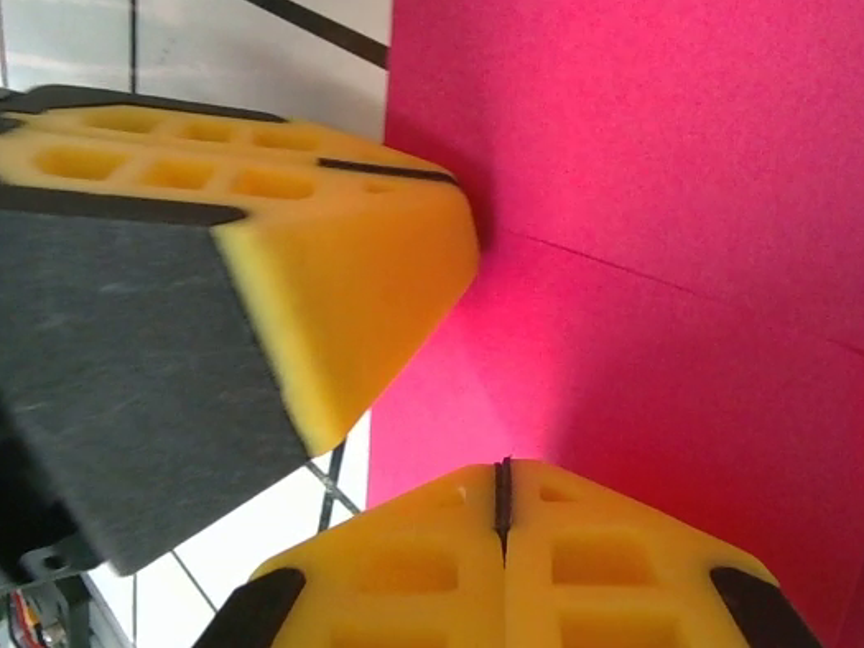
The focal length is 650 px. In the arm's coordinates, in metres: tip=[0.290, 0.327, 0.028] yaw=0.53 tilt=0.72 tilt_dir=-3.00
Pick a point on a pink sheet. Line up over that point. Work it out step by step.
Pink sheet: at (723, 79)
Spot straight below the gripper: (565, 455)
Offset right in the picture ≈ 0.023 m
Offset up in the picture ≈ 0.057 m
Picture right, in the arm's axes = (cos(yaw), sin(yaw)) = (cos(0.53), sin(0.53)) = (0.863, 0.506)
Picture up, in the arm's axes = (-sin(yaw), cos(yaw)) = (-0.506, 0.863)
Move = offset right × picture right + offset up × picture up = 0.023 × (0.863, 0.506) + 0.057 × (-0.506, 0.863) = (-0.009, 0.061) m
New position = tip + move = (0.290, 0.327) + (-0.009, 0.061) = (0.281, 0.388) m
Length of the move = √((-0.009)² + 0.061²) = 0.062 m
Lined up before the move (within 0.02 m)? 0.062 ≥ 0.02, so no
